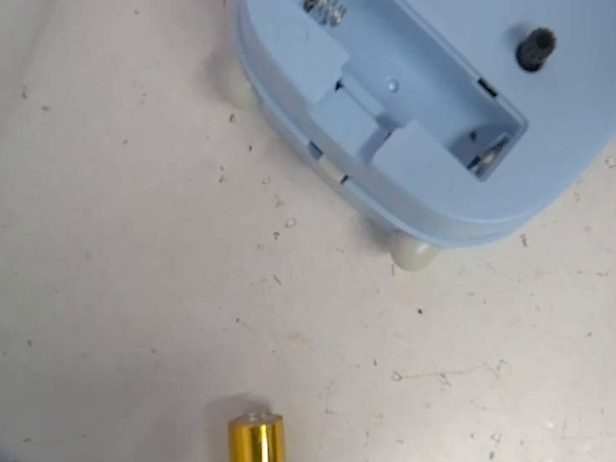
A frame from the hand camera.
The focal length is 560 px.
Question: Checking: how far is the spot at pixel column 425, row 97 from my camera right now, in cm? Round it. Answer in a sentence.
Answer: Seen from the camera, the spot at pixel column 425, row 97 lies at a depth of 13 cm.

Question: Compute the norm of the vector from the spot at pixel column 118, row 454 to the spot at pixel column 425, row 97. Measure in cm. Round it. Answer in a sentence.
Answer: The 3D distance between the spot at pixel column 118, row 454 and the spot at pixel column 425, row 97 comes to 11 cm.

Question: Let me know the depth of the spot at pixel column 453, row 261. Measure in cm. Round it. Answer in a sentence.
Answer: The spot at pixel column 453, row 261 sits 16 cm from the camera.

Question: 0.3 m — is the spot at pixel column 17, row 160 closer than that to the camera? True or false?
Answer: true

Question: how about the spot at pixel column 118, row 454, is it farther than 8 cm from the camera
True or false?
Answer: true

